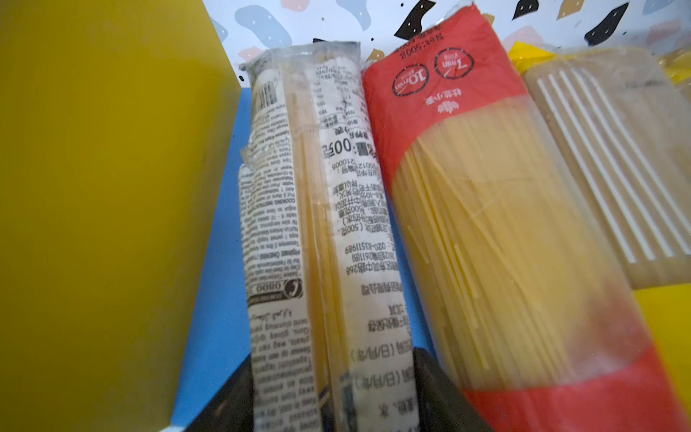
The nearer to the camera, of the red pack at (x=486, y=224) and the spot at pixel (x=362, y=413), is the spot at pixel (x=362, y=413).
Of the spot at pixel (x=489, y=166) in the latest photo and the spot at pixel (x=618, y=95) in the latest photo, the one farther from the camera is the spot at pixel (x=618, y=95) in the latest photo.
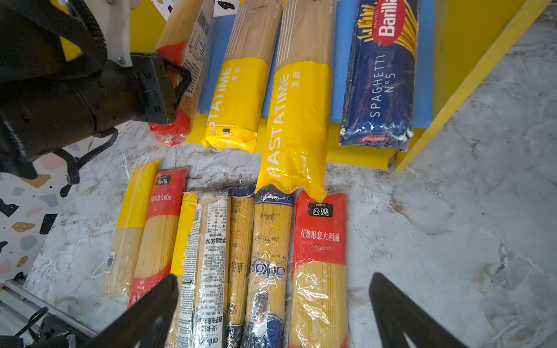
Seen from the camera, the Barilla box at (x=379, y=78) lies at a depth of 193mm.
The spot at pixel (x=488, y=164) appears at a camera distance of 303mm.
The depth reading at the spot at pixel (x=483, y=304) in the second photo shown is 257mm.
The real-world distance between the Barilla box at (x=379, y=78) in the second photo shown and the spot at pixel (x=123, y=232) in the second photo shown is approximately 534mm.
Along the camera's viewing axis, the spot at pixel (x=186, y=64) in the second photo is 277mm out.
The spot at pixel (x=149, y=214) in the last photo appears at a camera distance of 422mm.
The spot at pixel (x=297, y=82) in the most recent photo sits 232mm from the camera.
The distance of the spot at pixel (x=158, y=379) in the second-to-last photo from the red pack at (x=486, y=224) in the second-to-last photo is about 154mm.
